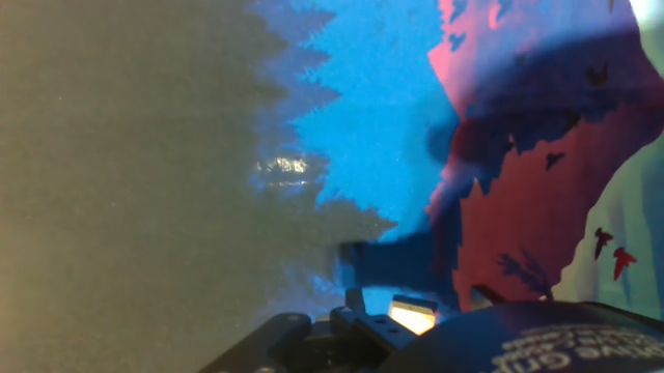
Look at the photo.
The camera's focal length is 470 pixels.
Q: What's the distance from my viewpoint to the mat at pixel (342, 135)?
A: ~29.4 cm
Q: Depth reading at the point at (489, 80)?
A: ~28.9 cm
Q: Estimate how far from the lens the point at (71, 309) is.
A: ~30.2 cm
Q: does the point at (279, 290) sit further than 40 cm away from the lens
A: no
Q: what depth is the point at (392, 280) at
A: ~29.8 cm
Q: What distance separates the point at (333, 225) from the camera?
A: ~29.7 cm
Q: Could you estimate how far the point at (133, 276) is from the camera?
A: ~30.0 cm
